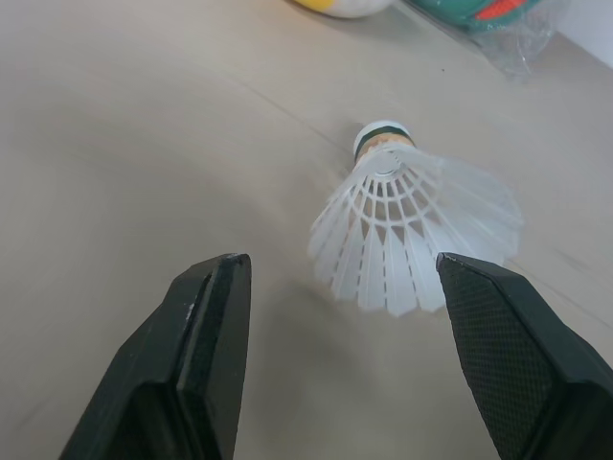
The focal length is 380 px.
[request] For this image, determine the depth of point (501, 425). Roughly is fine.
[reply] Roughly 70 millimetres from the viewpoint.
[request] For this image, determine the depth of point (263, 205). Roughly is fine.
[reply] Roughly 126 millimetres from the viewpoint.
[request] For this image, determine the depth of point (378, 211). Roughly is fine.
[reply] Roughly 155 millimetres from the viewpoint.
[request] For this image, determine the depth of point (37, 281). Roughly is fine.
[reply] Roughly 88 millimetres from the viewpoint.
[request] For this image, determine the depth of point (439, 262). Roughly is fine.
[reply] Roughly 109 millimetres from the viewpoint.
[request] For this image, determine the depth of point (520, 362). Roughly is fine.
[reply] Roughly 65 millimetres from the viewpoint.
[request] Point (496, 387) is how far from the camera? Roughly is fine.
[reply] It's roughly 71 millimetres from the lens.
